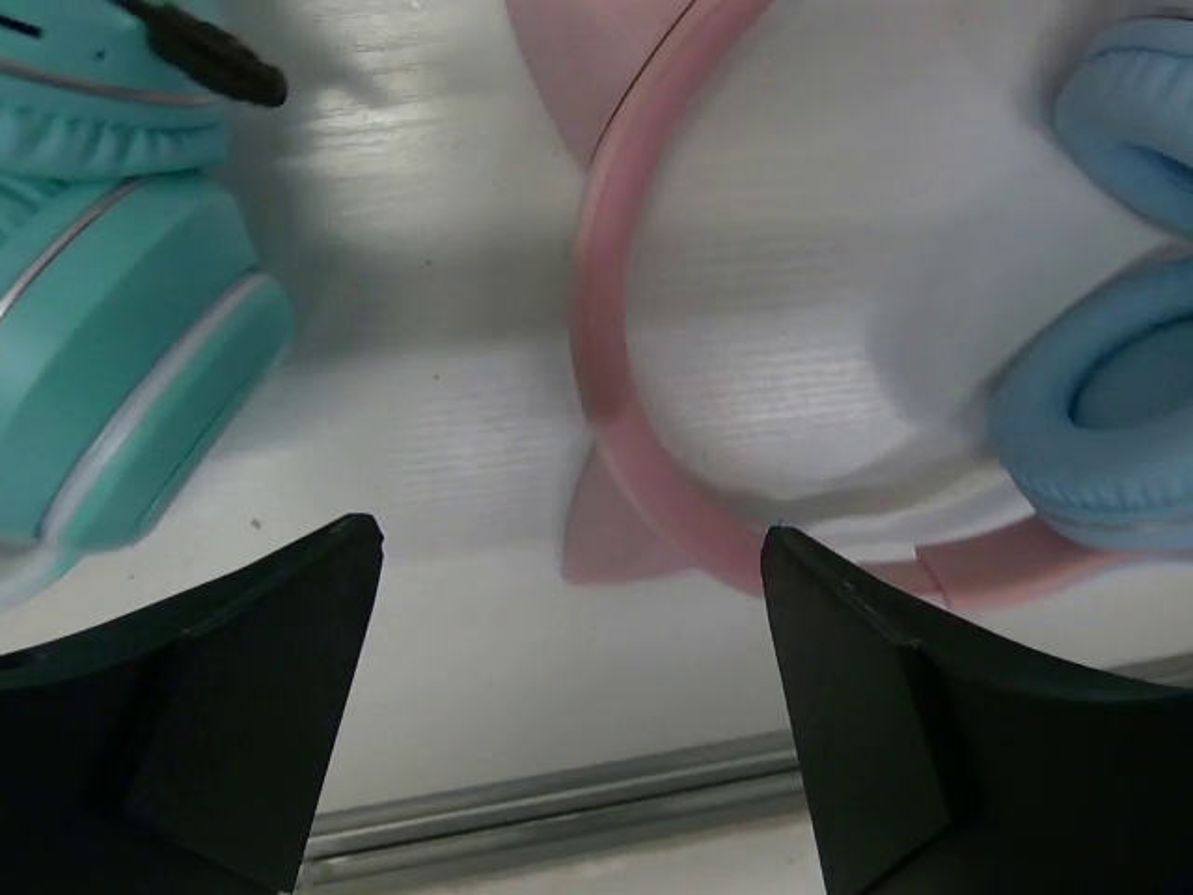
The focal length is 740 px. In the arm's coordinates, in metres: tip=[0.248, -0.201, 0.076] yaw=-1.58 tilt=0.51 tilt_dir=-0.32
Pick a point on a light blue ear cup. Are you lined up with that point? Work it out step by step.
Light blue ear cup: pixel (142, 321)
Spot straight below the gripper: (537, 424)
Gap right in the picture ≈ -0.069 m
Gap up in the picture ≈ 0.046 m
Picture right, in the arm's axes = (cos(yaw), sin(yaw)) = (cos(-1.58), sin(-1.58)) = (-0.009, -1.000)
Picture up, in the arm's axes = (-sin(yaw), cos(yaw)) = (1.000, -0.009)
Move = gap right · picture right + gap up · picture up = -0.069 · (-0.009, -1.000) + 0.046 · (1.000, -0.009) = (0.047, 0.069) m
New position = tip + move = (0.248, -0.201) + (0.047, 0.069) = (0.295, -0.132) m
Distance to move = √(0.047² + 0.069²) = 0.083 m
Lined up (within 0.02 m)? 0.083 ≥ 0.02, so no
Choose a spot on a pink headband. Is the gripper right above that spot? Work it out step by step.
Pink headband: pixel (619, 66)
Spot straight below the gripper: (537, 424)
Gap right in the picture ≈ 0.021 m
Gap up in the picture ≈ 0.090 m
Picture right, in the arm's axes = (cos(yaw), sin(yaw)) = (cos(-1.58), sin(-1.58)) = (-0.009, -1.000)
Picture up, in the arm's axes = (-sin(yaw), cos(yaw)) = (1.000, -0.009)
Move = gap right · picture right + gap up · picture up = 0.021 · (-0.009, -1.000) + 0.090 · (1.000, -0.009) = (0.090, -0.022) m
New position = tip + move = (0.248, -0.201) + (0.090, -0.022) = (0.338, -0.223) m
Distance to move = √(0.090² + (-0.022)²) = 0.093 m
Lined up (within 0.02 m)? 0.093 ≥ 0.02, so no
